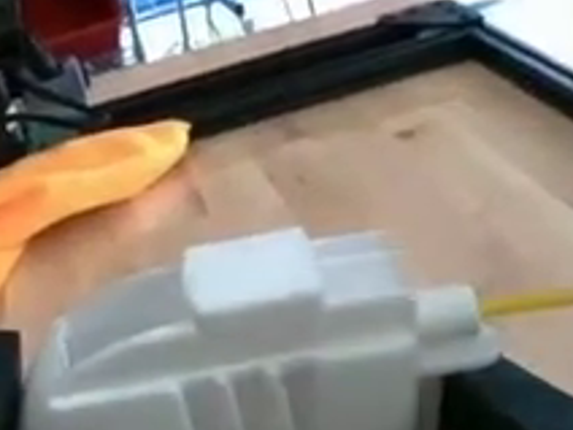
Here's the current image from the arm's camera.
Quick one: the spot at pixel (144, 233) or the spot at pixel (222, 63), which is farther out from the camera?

spot at pixel (222, 63)

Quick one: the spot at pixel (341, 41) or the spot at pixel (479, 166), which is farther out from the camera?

spot at pixel (341, 41)

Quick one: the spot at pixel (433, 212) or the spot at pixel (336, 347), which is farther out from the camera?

spot at pixel (433, 212)

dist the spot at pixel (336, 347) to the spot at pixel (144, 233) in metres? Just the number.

0.446

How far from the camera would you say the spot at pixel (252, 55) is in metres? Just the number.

0.728

